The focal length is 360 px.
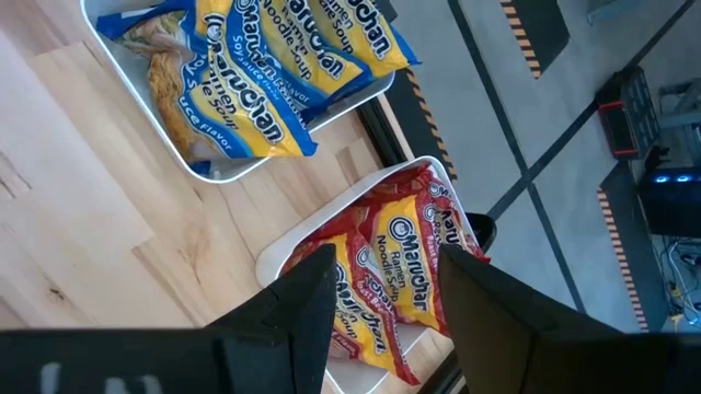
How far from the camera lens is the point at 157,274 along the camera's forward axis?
0.947 feet

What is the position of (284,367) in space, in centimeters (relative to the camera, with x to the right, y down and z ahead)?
(-1.1, 2.6, 5.3)

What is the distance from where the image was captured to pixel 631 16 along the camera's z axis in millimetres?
2861

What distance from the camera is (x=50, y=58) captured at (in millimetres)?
253

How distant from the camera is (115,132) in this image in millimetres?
274

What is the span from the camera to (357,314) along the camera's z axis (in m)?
0.286

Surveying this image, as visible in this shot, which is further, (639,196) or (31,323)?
(639,196)

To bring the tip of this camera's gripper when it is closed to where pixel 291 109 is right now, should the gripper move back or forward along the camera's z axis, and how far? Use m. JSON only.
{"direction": "forward", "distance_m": 0.140}

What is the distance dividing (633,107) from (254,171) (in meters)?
3.095

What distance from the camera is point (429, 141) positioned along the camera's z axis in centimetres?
159.4

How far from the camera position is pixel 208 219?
1.020 feet

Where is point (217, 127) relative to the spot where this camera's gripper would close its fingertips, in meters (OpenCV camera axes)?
(-0.107, -0.068, 0.136)

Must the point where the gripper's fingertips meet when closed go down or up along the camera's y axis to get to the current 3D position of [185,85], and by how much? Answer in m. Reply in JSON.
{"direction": "up", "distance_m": 0.096}

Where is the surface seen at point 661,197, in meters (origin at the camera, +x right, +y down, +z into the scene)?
(2.447, -0.012, 2.812)

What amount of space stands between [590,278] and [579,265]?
7.59 inches

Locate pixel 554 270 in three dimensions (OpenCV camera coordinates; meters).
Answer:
(1.273, 0.463, 2.259)

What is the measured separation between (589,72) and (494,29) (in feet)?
3.502

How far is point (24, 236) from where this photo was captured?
245mm

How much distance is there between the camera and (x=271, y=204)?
341mm

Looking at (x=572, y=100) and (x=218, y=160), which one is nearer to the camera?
(x=218, y=160)

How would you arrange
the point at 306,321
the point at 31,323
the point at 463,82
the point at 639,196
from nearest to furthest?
the point at 306,321
the point at 31,323
the point at 463,82
the point at 639,196

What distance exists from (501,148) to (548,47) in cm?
82.7

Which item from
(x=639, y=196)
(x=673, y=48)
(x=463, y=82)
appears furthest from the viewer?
(x=673, y=48)

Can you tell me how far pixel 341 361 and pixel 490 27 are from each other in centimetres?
207.4

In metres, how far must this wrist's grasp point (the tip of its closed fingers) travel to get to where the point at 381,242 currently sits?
0.206

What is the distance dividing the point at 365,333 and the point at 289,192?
0.151 m

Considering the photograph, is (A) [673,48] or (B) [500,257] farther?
(A) [673,48]
